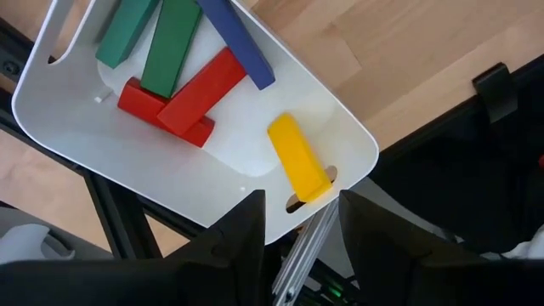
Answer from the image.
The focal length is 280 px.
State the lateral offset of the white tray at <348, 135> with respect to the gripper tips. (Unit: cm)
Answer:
right: 4.8
